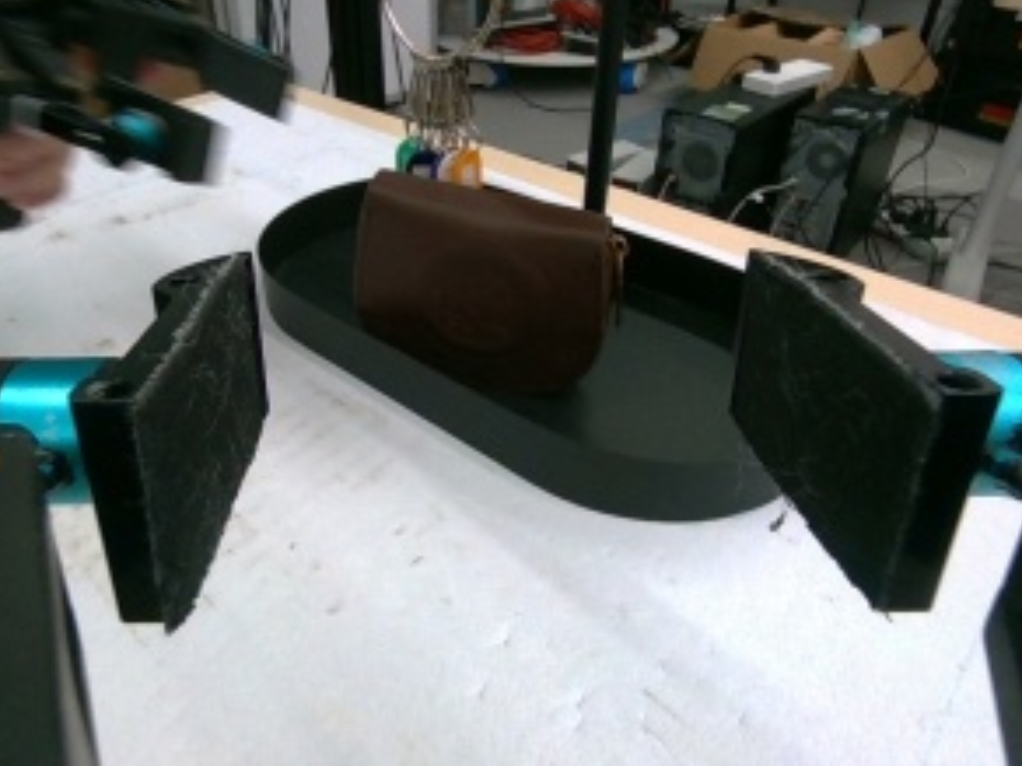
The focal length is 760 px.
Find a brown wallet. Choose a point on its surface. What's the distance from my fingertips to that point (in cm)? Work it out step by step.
Where the fingertips would meet: at (496, 389), depth ≈ 11.2 cm
Brown wallet: at (484, 267), depth ≈ 29.4 cm
Ahead = object depth − fingertip depth = 29.4 − 11.2 = 18.2 cm
Right of the fingertips ≈ 1.0 cm
Down from the fingertips ≈ -3.6 cm
Straight-line distance = √(ahead² + right² + down²) = √(18.2² + 1.0² + (-3.6)²) = 18.6 cm
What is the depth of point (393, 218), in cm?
30.2
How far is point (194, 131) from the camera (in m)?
0.264
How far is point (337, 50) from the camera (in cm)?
144.8
